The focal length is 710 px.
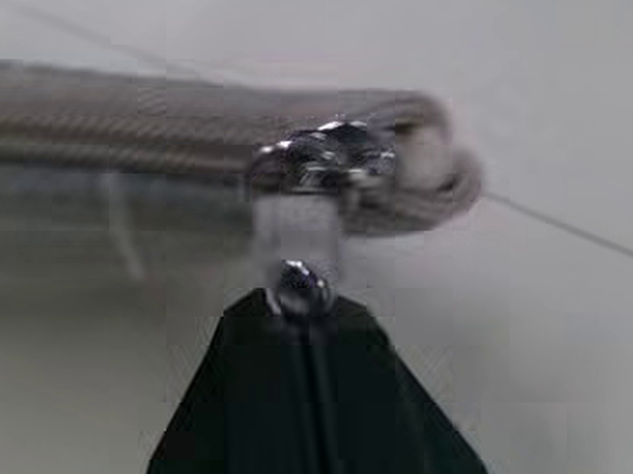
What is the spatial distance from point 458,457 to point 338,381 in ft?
0.042

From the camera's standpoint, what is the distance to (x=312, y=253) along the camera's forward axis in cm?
8.1

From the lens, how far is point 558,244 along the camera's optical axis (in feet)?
0.698

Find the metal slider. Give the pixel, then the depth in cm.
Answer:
(322,163), 8.7 cm

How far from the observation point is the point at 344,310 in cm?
7.9

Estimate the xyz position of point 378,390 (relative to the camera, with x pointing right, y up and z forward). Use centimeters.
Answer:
(0.6, -1.5, 7.0)

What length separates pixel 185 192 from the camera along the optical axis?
84mm

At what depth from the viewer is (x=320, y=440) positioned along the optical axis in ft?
0.210

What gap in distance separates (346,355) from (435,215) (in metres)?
0.029

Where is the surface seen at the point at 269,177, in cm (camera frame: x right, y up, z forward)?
(-0.6, 0.7, 8.5)

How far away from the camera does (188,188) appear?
8.4 cm

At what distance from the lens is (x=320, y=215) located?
0.084 m

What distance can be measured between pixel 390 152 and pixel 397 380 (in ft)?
0.099

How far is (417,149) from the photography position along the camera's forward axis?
0.092 m

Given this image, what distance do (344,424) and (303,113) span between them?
3.9cm
